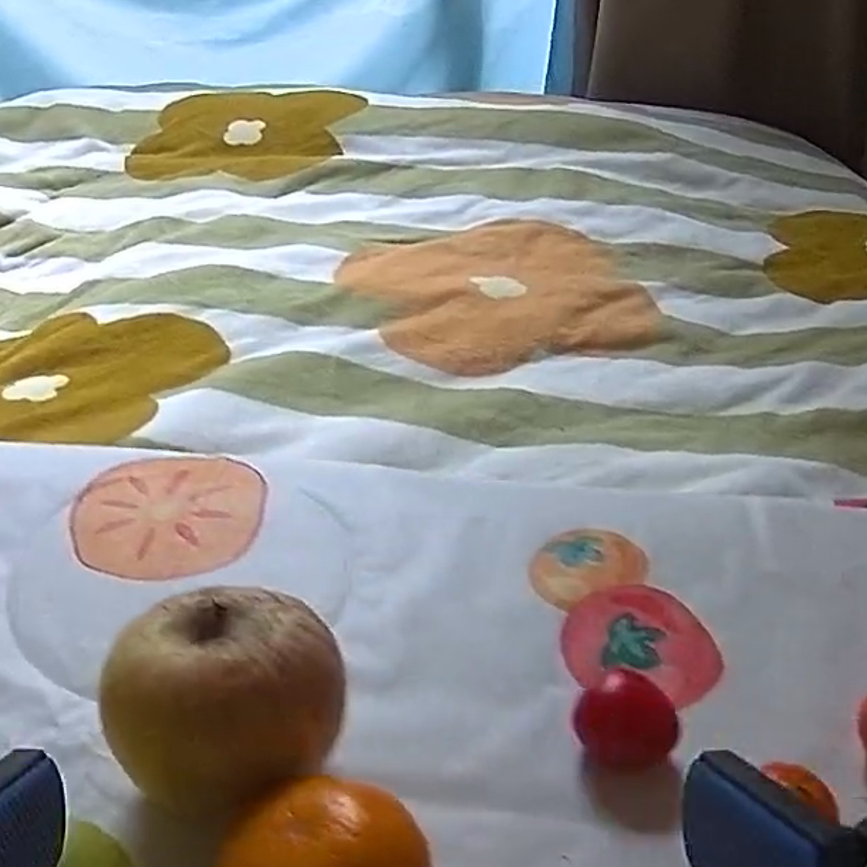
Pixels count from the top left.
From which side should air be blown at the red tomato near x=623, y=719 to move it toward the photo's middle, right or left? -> Right.
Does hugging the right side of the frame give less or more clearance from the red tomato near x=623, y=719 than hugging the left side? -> Less.
